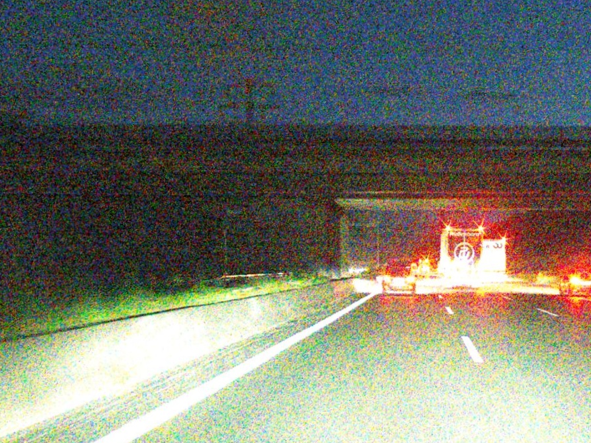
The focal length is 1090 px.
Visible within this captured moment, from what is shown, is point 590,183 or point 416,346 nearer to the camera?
point 416,346

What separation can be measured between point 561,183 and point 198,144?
54.9ft

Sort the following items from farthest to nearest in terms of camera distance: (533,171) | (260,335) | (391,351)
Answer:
(533,171) > (260,335) > (391,351)

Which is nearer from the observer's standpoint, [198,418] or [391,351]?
[198,418]

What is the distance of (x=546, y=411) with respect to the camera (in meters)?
11.6

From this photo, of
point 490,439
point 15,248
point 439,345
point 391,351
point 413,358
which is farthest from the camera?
point 15,248

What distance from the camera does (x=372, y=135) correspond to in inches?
1897

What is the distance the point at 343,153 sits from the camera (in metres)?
48.0

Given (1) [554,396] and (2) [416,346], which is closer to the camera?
(1) [554,396]

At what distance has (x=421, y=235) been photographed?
7230 cm

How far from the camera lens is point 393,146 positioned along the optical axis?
157ft

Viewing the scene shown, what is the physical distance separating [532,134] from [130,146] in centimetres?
1778

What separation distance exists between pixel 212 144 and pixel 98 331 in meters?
35.8

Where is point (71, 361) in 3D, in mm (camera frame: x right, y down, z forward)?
(-2483, 1505, 12548)

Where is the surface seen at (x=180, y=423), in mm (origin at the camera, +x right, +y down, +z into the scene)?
(-1147, 1946, 11118)

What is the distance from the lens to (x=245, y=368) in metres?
16.9

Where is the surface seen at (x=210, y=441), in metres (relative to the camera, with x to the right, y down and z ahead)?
(-0.76, 1.90, 9.96)

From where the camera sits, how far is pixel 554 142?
156 feet

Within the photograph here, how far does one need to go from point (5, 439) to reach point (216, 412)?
8.41ft

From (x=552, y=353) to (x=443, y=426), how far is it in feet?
30.9

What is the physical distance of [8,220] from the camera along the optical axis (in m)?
83.0

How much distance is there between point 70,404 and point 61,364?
48cm

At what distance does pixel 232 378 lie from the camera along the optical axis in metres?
15.4
